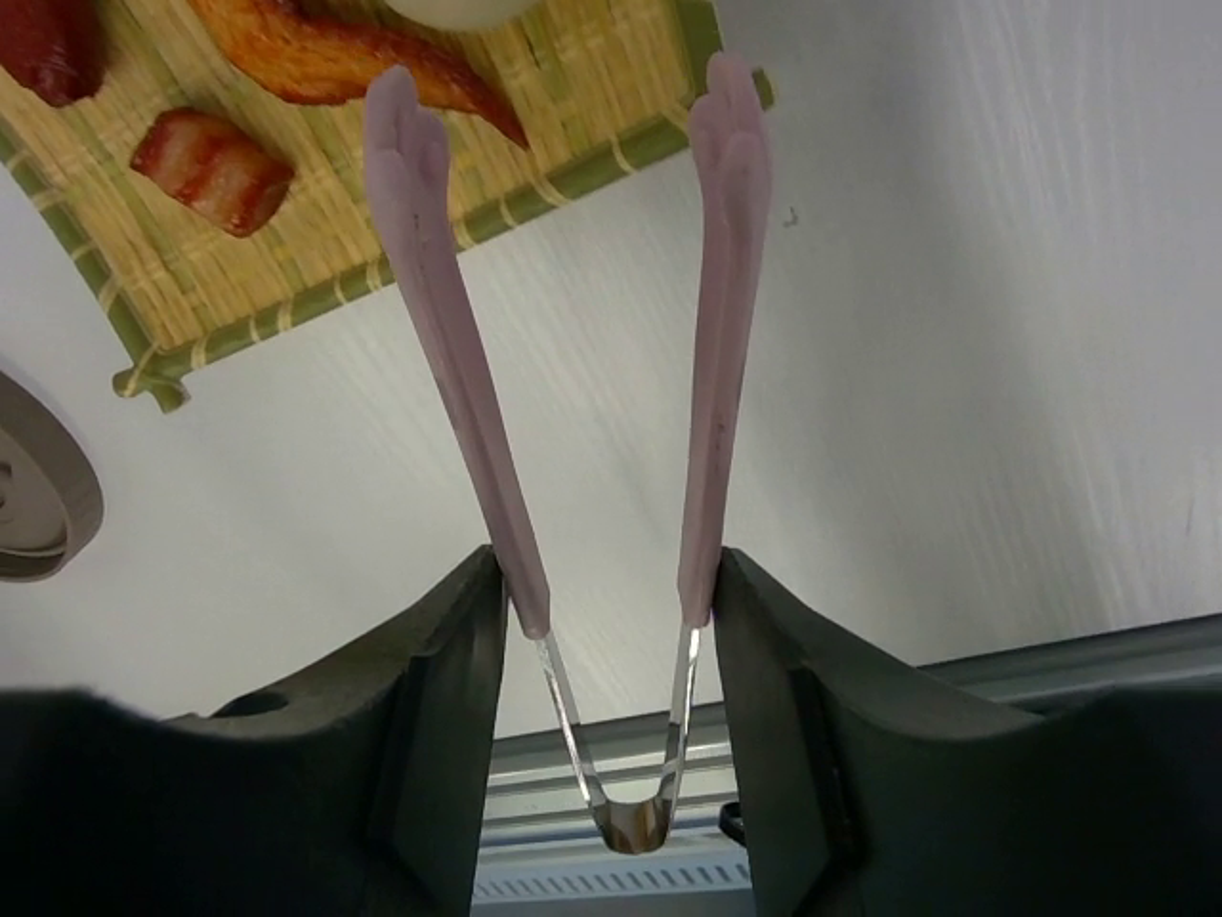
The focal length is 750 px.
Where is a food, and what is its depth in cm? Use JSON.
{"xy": [210, 170], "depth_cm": 19.8}
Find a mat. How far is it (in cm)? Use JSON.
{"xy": [287, 270], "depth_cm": 22.9}
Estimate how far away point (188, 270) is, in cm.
23.2
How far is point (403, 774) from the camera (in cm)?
7.6
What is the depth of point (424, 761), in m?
0.083
